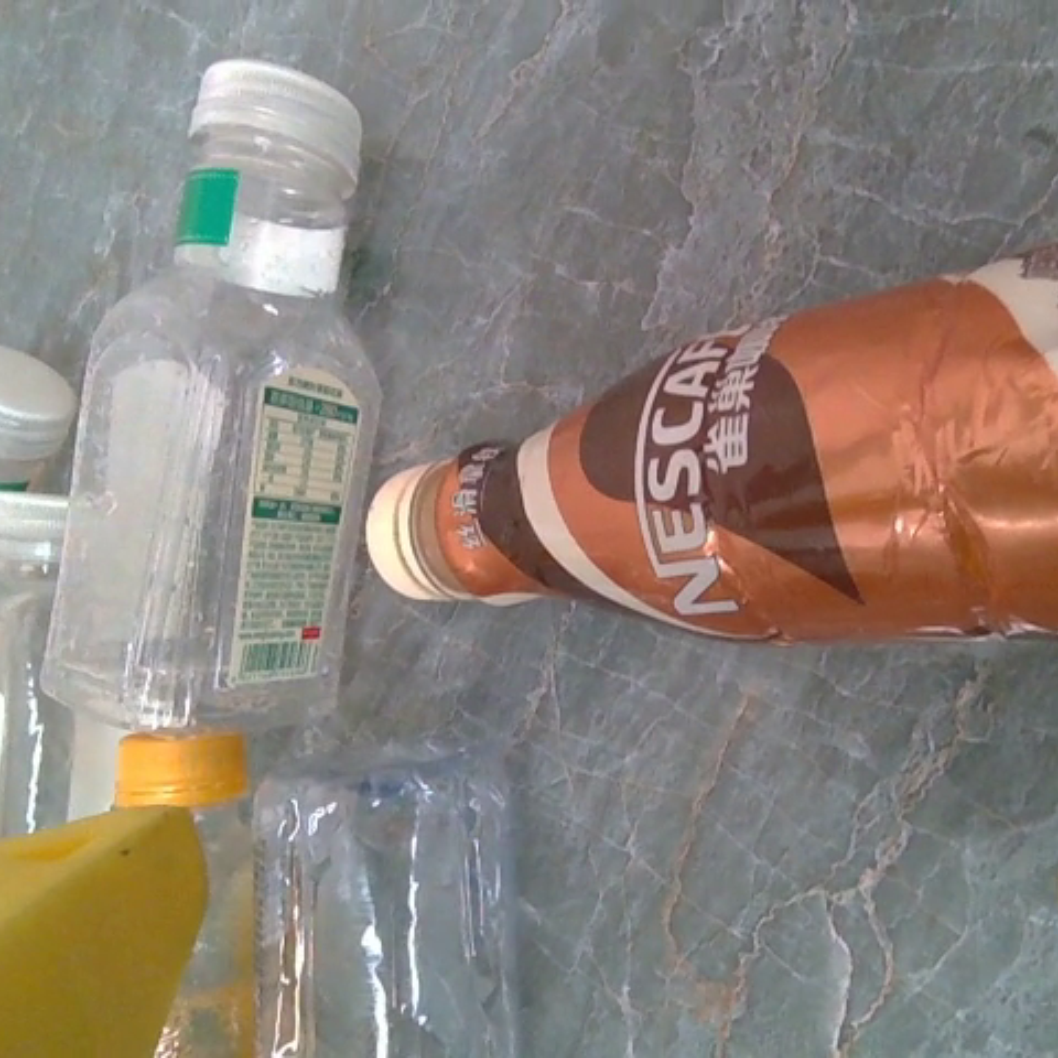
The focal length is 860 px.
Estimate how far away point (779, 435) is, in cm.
12.1
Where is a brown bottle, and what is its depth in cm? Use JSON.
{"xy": [977, 452], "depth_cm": 10.5}
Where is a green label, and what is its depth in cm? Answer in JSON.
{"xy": [208, 203], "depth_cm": 20.6}
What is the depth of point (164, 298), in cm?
20.1
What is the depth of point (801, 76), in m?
0.186
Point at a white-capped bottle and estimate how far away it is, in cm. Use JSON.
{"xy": [232, 395], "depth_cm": 19.3}
